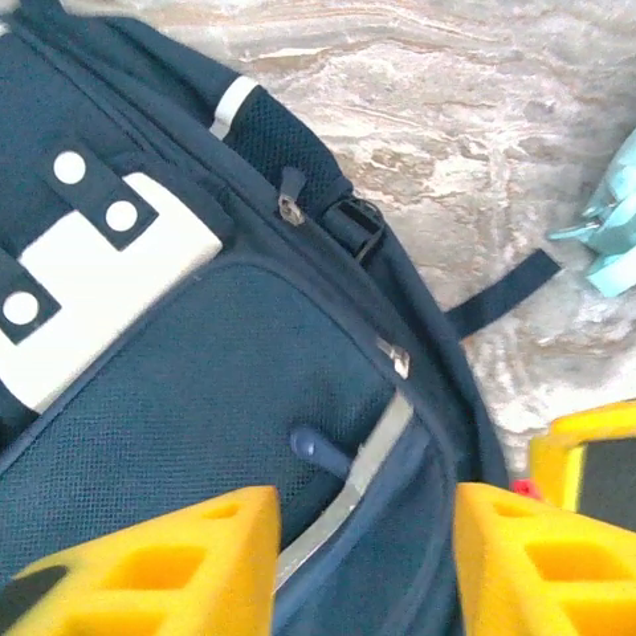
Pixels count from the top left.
The remaining forward travel before the fingers are even with the strap located at (498, 298) is 11.0 inches.
The side-to-side move that centers the gripper on the strap located at (498, 298) is 3.9 inches to the right.
